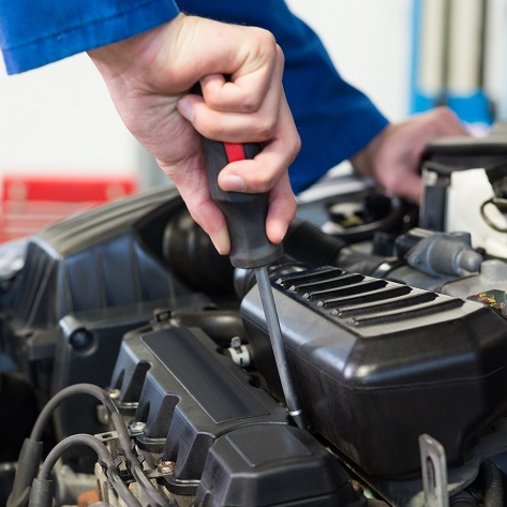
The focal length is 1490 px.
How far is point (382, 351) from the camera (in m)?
0.962
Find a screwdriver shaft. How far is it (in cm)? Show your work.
Location: (278, 345)
Opposite edges: (258, 268), (299, 427)
Size in pixels = sqrt((299 - 258)**2 + (427 - 268)**2) = 164 px
Physical size ~ 11.5 cm
Depth = focal length * physical size / size in pixels = 1490 * 11.5 / 164 = 104.5 cm
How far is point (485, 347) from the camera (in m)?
0.970
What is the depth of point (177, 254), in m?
1.466
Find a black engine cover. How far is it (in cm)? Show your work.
Location: (388, 363)
Opposite edges: (242, 318), (506, 402)
Size in pixels = sqrt((506 - 242)**2 + (402 - 318)**2) = 277 px
Physical size ~ 18.1 cm
Depth = focal length * physical size / size in pixels = 1490 * 18.1 / 277 = 97.4 cm
